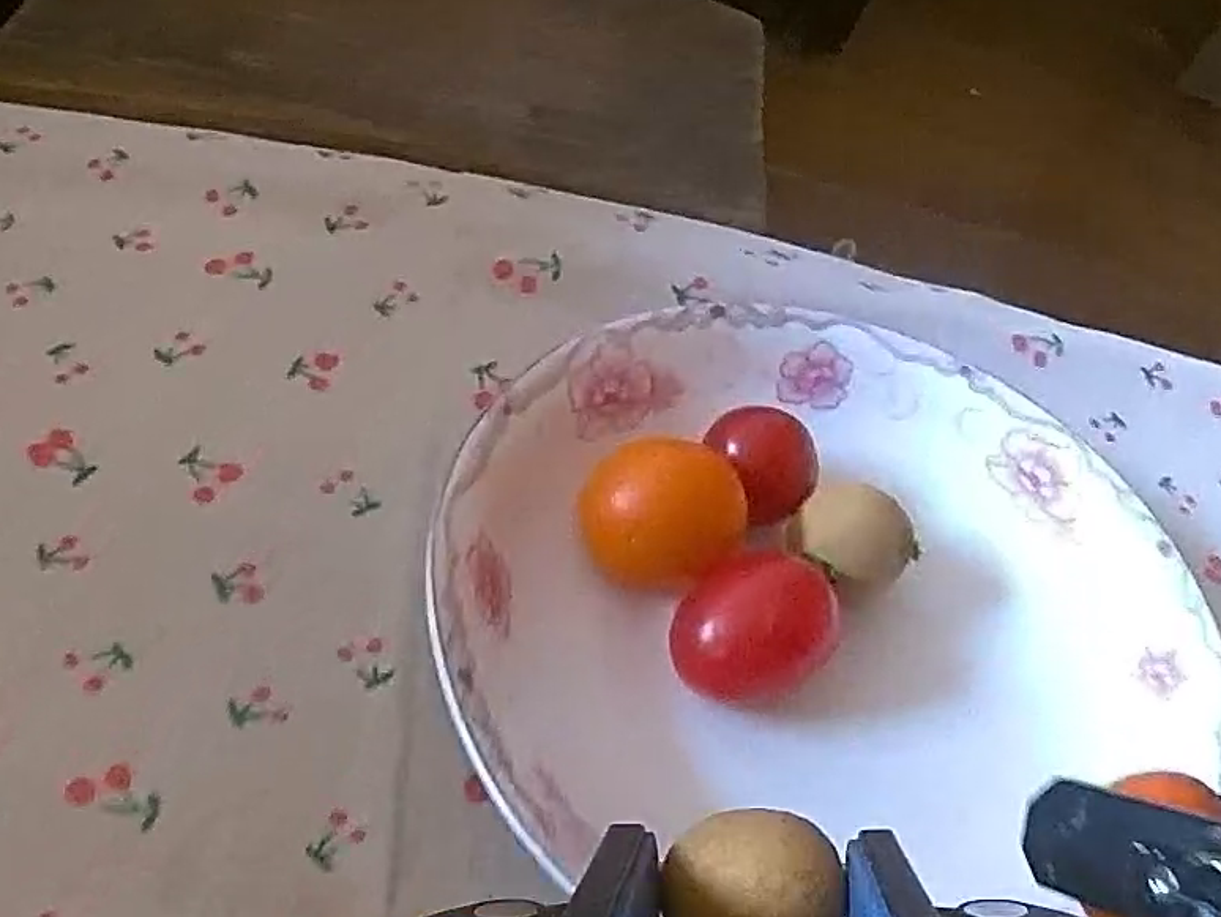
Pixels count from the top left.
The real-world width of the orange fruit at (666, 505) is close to 4 cm.
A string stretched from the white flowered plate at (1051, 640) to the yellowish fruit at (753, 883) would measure 17 cm.
